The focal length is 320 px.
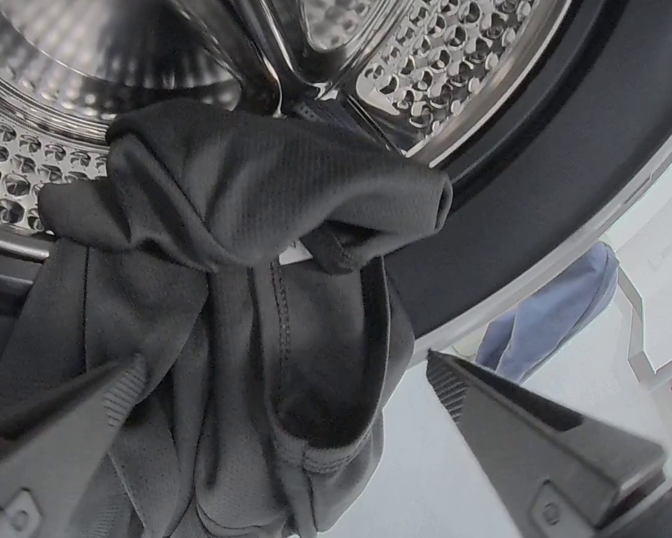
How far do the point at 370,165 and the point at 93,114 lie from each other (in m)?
0.309

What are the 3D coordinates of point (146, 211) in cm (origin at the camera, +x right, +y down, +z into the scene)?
(-6.3, -1.7, 9.2)

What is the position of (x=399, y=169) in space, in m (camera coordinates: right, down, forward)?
(0.019, -0.028, 0.089)

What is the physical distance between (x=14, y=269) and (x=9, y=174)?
0.165 metres

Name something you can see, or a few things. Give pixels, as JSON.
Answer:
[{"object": "dark door seal", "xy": [572, 135]}]

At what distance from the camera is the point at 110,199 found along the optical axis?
94 mm

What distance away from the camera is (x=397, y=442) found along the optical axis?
1.663 ft

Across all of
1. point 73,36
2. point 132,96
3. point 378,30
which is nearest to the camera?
point 73,36

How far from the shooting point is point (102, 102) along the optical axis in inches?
8.90

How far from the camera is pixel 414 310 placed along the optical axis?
151 millimetres

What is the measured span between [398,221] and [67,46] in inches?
12.13

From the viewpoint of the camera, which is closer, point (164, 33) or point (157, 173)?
point (157, 173)

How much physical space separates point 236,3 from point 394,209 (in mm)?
258

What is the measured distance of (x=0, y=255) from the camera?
0.258ft

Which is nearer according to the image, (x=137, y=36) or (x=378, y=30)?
(x=137, y=36)

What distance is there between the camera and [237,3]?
203mm

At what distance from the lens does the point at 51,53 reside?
0.160 meters

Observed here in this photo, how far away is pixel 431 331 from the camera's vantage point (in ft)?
0.474
